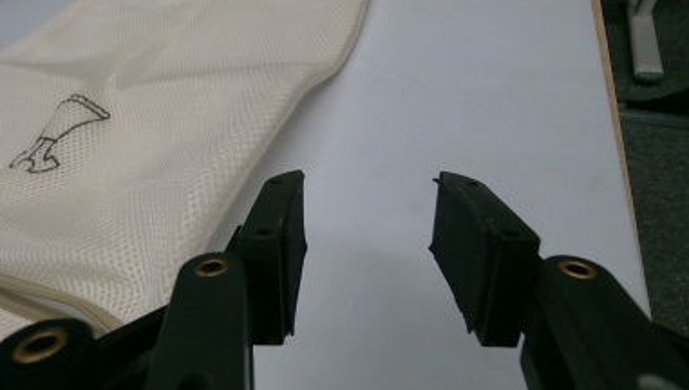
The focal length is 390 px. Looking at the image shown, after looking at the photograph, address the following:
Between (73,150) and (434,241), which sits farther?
(73,150)

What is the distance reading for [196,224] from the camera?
0.19m

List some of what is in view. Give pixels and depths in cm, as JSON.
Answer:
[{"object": "bag", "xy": [136, 120], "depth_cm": 28.7}]

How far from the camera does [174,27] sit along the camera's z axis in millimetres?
375

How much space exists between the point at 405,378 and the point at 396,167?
0.12m

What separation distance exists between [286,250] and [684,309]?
943 mm

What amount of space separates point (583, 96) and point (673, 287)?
75.0 centimetres

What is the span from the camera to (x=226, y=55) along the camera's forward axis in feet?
1.08

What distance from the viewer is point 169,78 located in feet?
1.00

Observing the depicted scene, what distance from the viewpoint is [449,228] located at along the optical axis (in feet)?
0.32

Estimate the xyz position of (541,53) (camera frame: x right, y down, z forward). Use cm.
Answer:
(13.9, -10.0, 27.7)

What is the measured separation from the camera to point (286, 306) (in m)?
0.08

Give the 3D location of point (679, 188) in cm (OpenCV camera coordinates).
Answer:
(75.2, -1.4, 89.5)

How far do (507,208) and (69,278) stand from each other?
211 mm

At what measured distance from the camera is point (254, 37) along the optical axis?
13.46 inches

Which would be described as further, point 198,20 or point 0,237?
point 198,20

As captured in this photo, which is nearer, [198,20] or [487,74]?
[487,74]

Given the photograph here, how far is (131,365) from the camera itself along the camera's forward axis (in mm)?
64
